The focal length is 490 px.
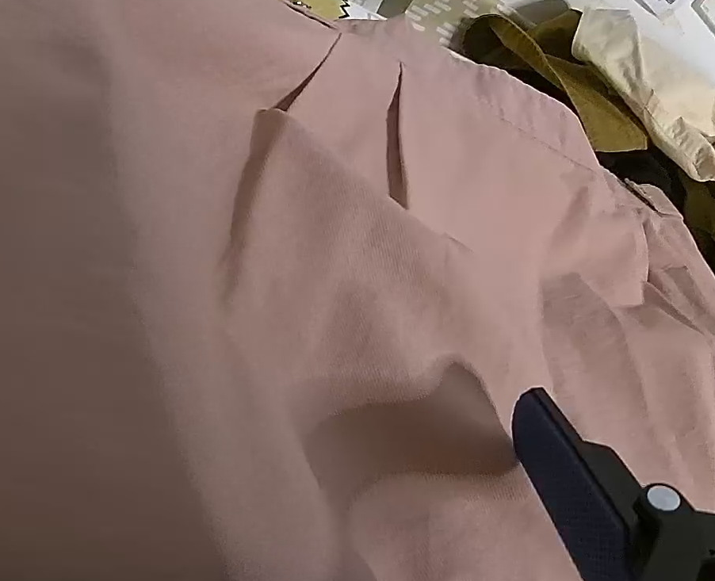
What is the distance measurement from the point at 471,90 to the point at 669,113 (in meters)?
0.216

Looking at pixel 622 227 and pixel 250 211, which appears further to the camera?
pixel 622 227

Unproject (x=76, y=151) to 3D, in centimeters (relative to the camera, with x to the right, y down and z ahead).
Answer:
(-6.1, -3.0, 9.2)

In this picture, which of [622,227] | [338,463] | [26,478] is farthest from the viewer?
[622,227]

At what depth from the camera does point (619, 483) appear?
0.078 meters

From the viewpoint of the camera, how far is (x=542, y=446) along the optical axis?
10.0 cm

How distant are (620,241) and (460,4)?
259 millimetres

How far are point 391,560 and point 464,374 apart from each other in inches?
2.07

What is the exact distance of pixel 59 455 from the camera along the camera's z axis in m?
0.069

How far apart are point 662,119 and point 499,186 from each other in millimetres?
219

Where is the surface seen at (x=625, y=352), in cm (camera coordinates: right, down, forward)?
(11.5, 2.8, 18.7)

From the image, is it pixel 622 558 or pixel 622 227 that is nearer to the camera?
pixel 622 558

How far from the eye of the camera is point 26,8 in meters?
0.095

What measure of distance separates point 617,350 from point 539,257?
0.053 metres

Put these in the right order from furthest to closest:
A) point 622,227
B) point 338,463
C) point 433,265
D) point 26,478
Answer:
point 622,227
point 433,265
point 338,463
point 26,478

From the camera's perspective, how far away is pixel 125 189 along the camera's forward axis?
96 mm

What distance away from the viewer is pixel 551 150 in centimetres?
21.2

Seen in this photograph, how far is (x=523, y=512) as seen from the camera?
4.63 inches

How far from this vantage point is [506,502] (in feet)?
0.385

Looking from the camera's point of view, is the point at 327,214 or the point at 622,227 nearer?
the point at 327,214

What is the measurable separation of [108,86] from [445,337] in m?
0.109

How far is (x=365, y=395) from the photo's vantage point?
0.115 metres

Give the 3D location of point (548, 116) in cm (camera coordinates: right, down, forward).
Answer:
(9.8, -8.6, 22.3)
